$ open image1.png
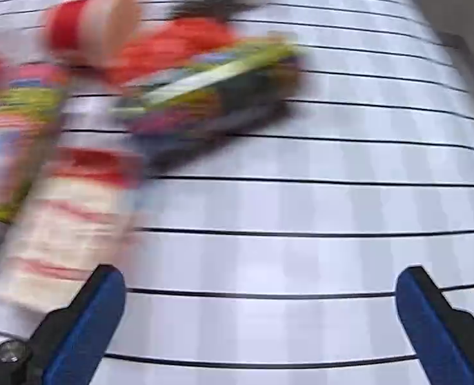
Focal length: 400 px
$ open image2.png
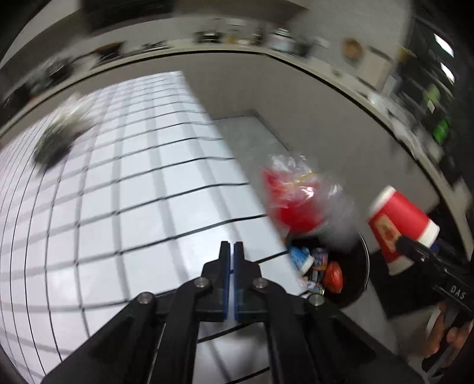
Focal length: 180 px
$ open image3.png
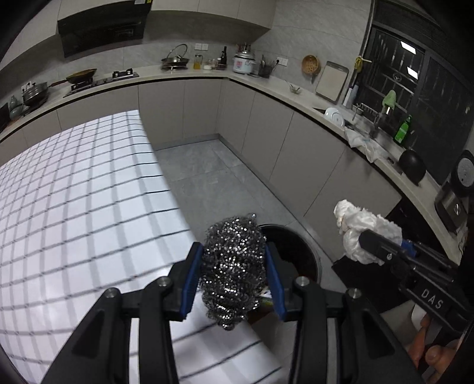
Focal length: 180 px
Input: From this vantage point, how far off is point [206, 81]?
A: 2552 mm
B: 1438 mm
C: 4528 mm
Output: B
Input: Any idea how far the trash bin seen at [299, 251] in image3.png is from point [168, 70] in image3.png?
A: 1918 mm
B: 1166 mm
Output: A
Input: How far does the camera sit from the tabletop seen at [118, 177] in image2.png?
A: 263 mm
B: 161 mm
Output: B
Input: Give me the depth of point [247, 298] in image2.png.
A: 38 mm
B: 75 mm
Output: B
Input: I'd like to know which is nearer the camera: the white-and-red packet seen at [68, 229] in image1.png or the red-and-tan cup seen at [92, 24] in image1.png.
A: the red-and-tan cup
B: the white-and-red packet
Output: B
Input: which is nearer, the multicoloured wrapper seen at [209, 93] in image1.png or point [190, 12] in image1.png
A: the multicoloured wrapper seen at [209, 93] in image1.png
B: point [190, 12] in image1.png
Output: A
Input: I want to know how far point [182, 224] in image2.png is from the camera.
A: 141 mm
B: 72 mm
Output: A
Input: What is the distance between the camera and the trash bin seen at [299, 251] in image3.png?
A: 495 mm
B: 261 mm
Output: A
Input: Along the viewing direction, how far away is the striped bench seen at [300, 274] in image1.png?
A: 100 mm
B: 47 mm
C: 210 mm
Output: C
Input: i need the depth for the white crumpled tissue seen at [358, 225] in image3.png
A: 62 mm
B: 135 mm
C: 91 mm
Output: B
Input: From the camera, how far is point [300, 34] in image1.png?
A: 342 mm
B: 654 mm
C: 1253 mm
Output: A
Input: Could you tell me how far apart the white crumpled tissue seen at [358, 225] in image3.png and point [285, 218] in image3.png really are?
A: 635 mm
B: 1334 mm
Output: B
